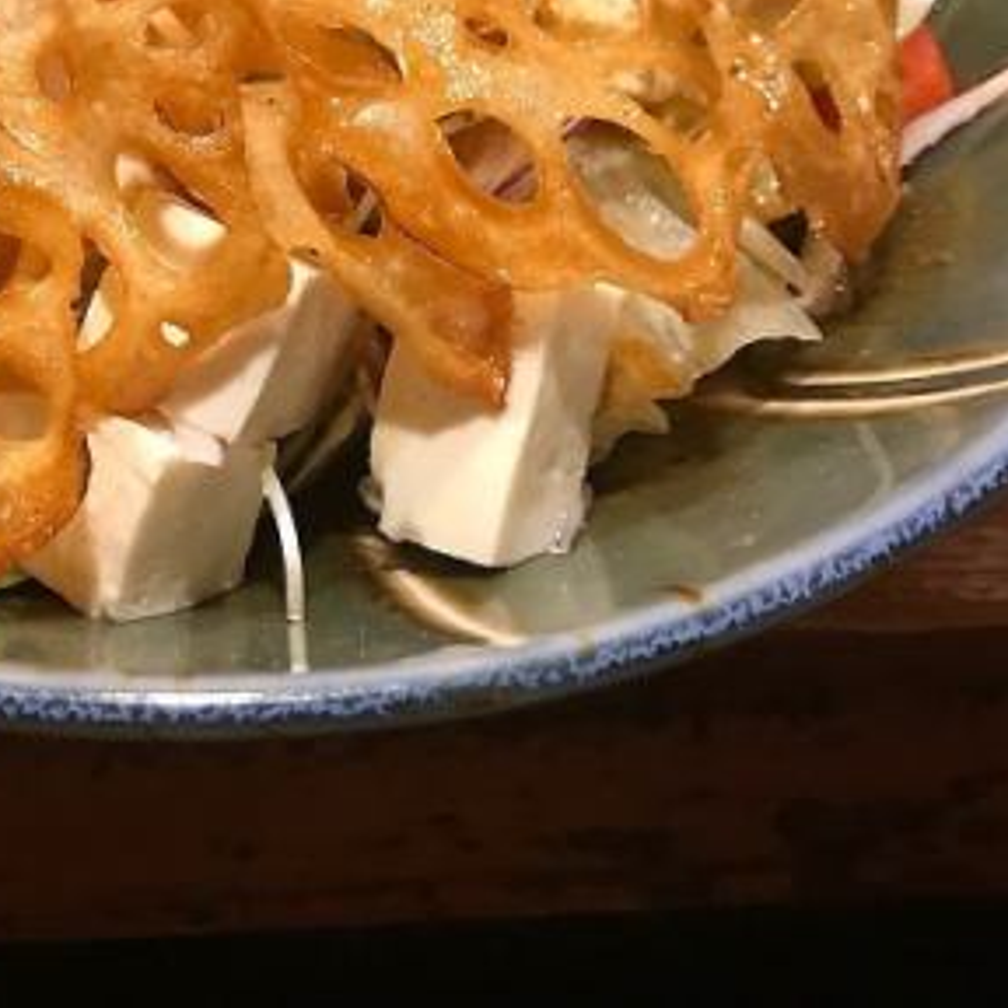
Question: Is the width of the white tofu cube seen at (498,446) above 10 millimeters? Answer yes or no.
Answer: Yes

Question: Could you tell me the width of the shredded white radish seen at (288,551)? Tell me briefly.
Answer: Around 2 millimeters across.

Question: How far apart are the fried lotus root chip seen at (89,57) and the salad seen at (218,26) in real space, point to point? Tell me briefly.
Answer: They're about 13 millimeters apart.

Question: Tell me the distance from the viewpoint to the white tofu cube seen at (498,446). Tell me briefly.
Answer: Roughly 314 millimeters.

